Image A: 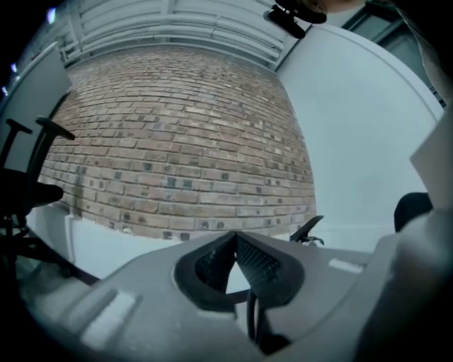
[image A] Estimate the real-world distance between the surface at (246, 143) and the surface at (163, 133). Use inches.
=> approximately 18.6 inches
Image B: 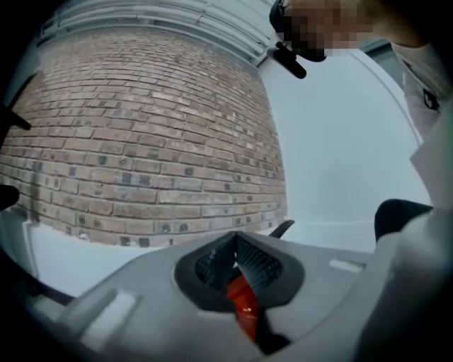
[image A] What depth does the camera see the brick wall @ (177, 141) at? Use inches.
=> approximately 19.3 inches
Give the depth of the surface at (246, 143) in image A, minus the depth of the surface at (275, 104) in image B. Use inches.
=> -14.1 inches
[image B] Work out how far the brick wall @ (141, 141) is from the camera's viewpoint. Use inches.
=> approximately 14.1 inches
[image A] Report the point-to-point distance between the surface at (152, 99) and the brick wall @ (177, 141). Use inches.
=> approximately 15.2 inches
